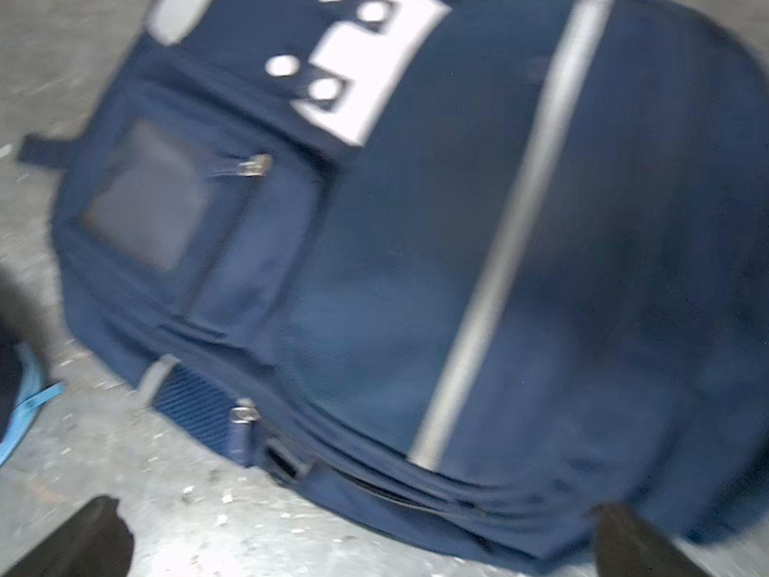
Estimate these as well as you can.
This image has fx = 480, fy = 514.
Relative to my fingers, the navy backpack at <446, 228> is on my right.
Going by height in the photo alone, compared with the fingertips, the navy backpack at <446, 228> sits higher.
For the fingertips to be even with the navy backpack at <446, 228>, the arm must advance 152 millimetres.
